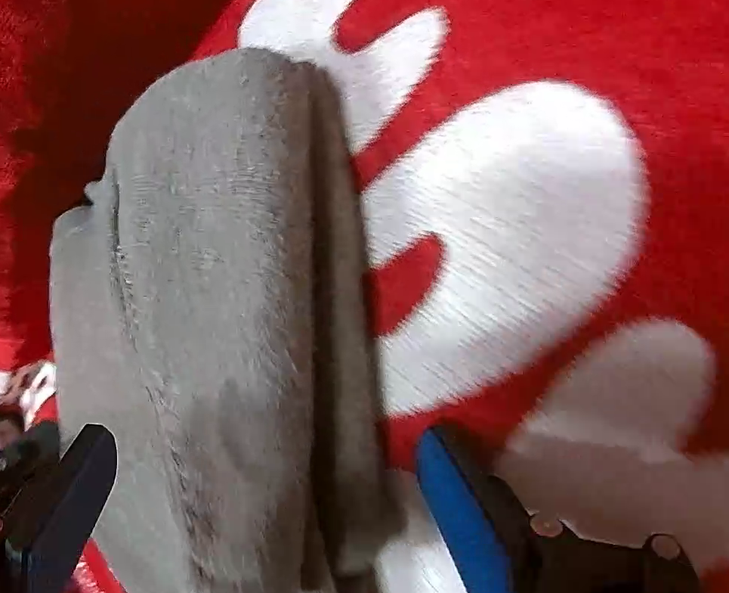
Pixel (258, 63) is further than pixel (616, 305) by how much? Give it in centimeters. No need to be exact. 3 cm.
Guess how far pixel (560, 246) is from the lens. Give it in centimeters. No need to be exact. 10 cm.
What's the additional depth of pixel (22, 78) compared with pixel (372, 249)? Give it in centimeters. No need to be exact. 3 cm.
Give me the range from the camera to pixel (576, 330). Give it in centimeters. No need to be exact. 10 cm.
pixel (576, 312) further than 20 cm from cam No.
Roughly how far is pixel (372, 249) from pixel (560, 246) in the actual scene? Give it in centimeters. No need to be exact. 6 cm.
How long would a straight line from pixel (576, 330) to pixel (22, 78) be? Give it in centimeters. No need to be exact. 24 cm.
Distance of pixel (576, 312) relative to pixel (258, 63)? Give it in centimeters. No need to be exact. 11 cm.
